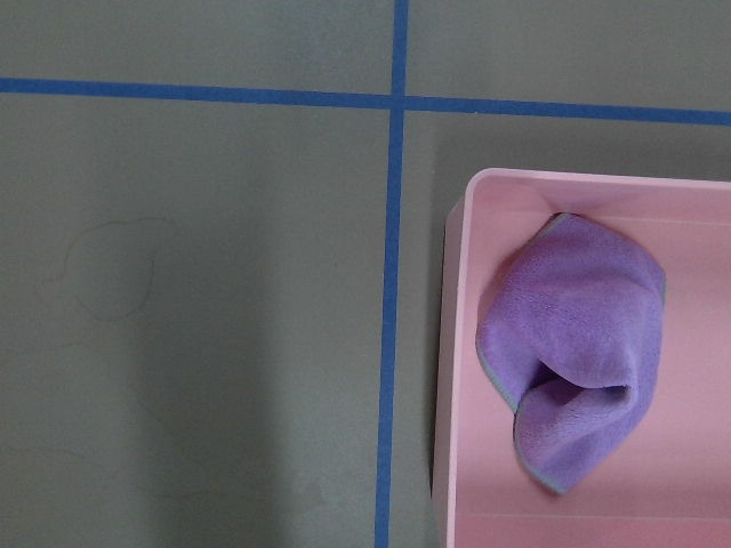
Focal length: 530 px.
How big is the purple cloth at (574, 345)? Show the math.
Actual size ≈ 16.4 cm
Opposite edges: (516, 446), (633, 244)
Apparent size = √((633 − 516)² + (446 − 244)²) = 233 px
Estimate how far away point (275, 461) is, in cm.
38.1
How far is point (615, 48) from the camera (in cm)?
38.7
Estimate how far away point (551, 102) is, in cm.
38.5
